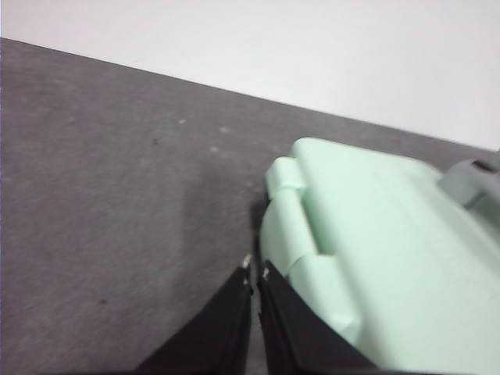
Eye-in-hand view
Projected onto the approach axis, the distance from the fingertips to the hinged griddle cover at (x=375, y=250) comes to 9.1 centimetres.
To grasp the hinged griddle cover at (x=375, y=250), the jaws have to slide right.
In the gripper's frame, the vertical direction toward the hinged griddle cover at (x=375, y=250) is down.
